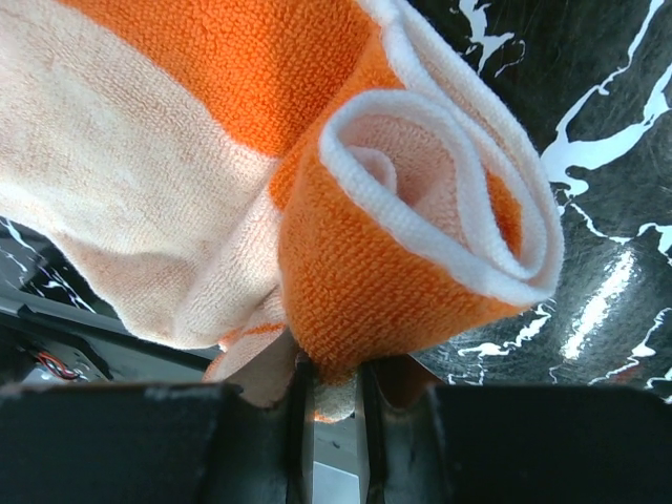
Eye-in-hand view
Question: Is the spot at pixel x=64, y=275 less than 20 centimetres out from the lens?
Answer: No.

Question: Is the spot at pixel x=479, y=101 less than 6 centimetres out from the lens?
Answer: No.

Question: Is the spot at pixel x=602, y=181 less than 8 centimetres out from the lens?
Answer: No.

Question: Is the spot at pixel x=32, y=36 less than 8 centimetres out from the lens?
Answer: No.

